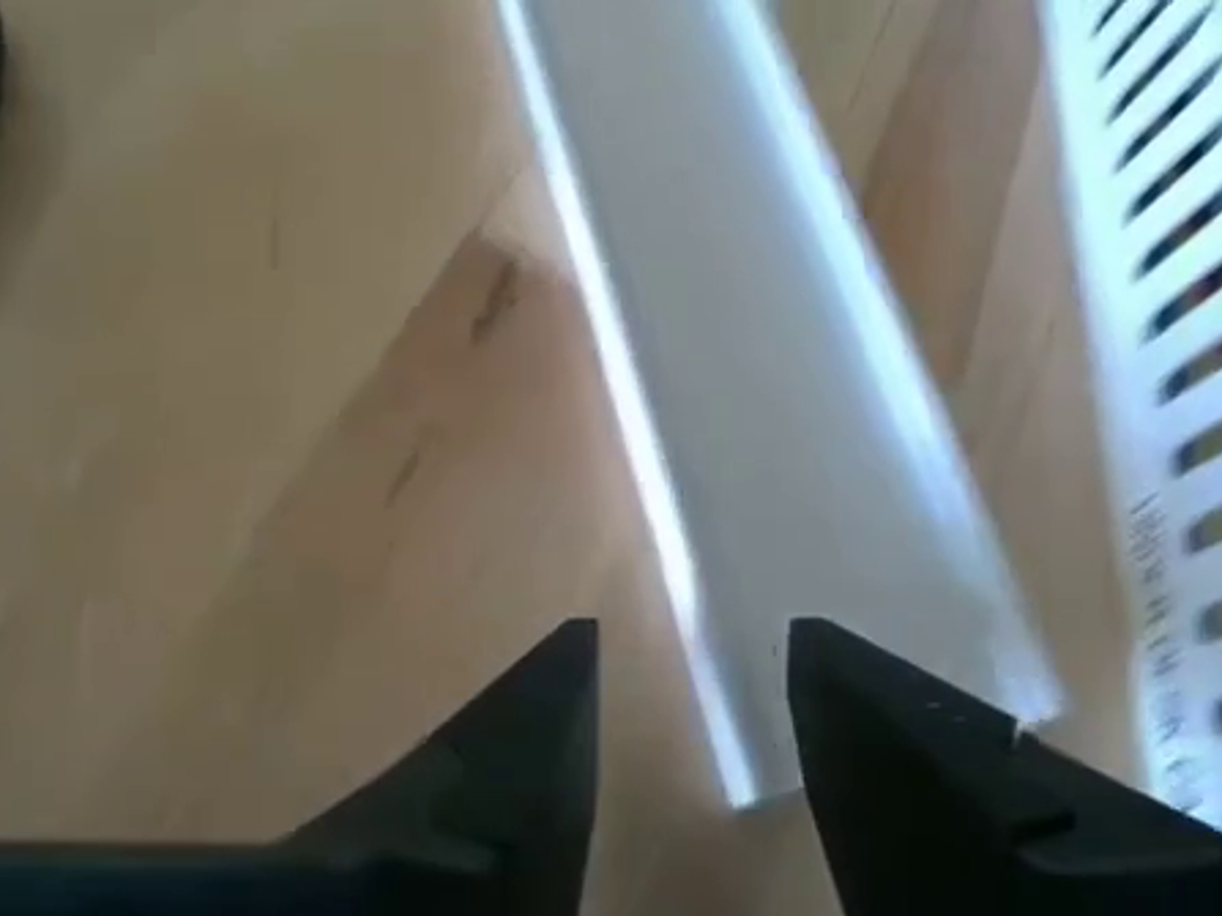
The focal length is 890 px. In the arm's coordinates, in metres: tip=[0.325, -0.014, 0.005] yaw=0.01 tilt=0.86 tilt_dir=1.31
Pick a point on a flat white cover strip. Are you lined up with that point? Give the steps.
Flat white cover strip: pixel (755, 384)
Spot straight below the gripper: (648, 686)
Offset right in the picture ~ 0.020 m
Offset up in the picture ~ 0.053 m
Picture right, in the arm's axes = (cos(yaw), sin(yaw)) = (cos(0.01), sin(0.01)) = (1.000, 0.010)
Picture up, in the arm's axes = (-sin(yaw), cos(yaw)) = (-0.010, 1.000)
Move = offset right * picture right + offset up * picture up = 0.020 * (1.000, 0.010) + 0.053 * (-0.010, 1.000) = (0.019, 0.053) m
Target = tip + move = (0.325, -0.014) + (0.019, 0.053) = (0.344, 0.039) m
Distance to move = sqrt(0.019**2 + 0.053**2) = 0.056 m
Lined up (within 0.02 m)? 0.056 >= 0.02, so no
